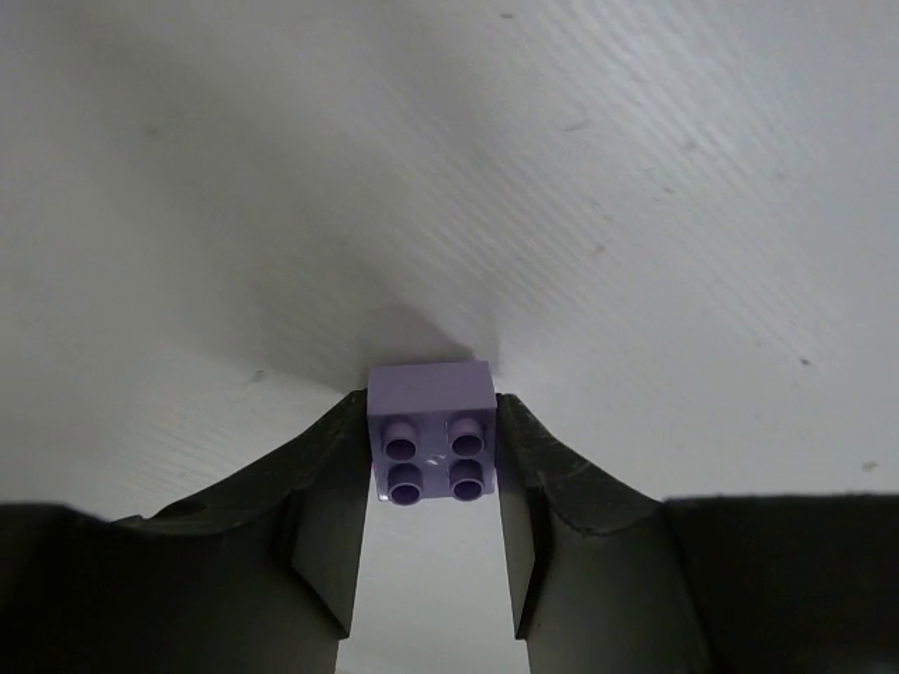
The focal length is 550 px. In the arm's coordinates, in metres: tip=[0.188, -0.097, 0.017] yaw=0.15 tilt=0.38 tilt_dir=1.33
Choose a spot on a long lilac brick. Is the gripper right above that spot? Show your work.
Long lilac brick: pixel (431, 413)
Spot straight below the gripper: (432, 404)
Offset right in the image ≈ -0.002 m
Offset up in the image ≈ 0.008 m
Image right, in the arm's axes = (cos(yaw), sin(yaw)) = (cos(0.15), sin(0.15)) = (0.989, 0.149)
Image up, in the arm's axes = (-sin(yaw), cos(yaw)) = (-0.149, 0.989)
Move = offset right × image right + offset up × image up = -0.002 × (0.989, 0.149) + 0.008 × (-0.149, 0.989) = (-0.003, 0.008) m
New position = tip + move = (0.188, -0.097) + (-0.003, 0.008) = (0.185, -0.089) m
Distance to move = √((-0.003)² + 0.008²) = 0.009 m
Lined up (within 0.02 m)? 0.009 < 0.02, so yes
